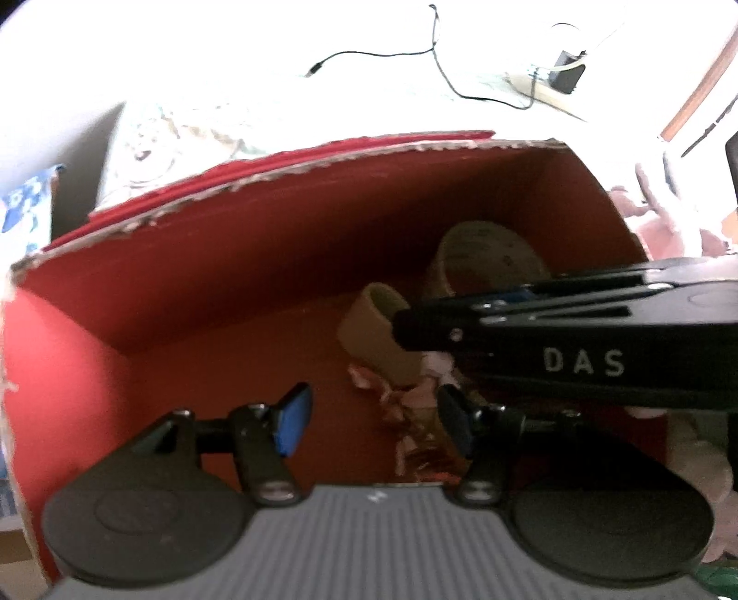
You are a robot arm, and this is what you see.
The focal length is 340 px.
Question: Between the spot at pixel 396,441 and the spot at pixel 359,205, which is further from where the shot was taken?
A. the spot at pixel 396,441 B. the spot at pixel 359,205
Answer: A

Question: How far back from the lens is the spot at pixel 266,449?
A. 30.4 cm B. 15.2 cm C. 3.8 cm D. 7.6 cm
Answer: D

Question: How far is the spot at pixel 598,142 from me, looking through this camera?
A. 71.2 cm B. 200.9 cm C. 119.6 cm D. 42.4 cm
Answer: D

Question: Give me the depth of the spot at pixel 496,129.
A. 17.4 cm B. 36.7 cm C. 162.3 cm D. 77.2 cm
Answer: B

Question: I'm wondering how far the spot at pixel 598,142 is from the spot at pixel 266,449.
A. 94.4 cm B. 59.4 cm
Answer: B

